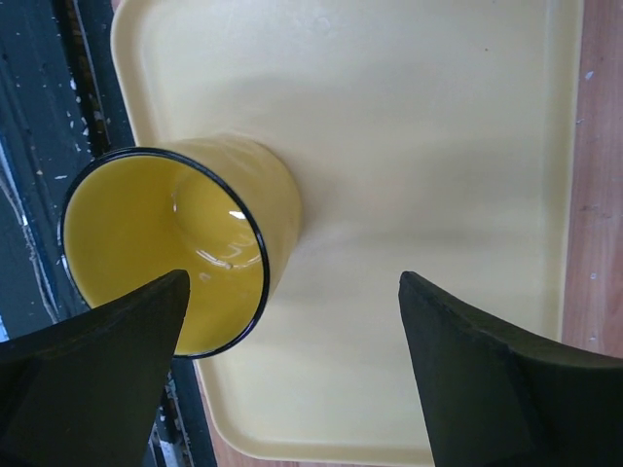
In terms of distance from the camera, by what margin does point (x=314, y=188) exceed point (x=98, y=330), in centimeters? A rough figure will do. ~13 cm
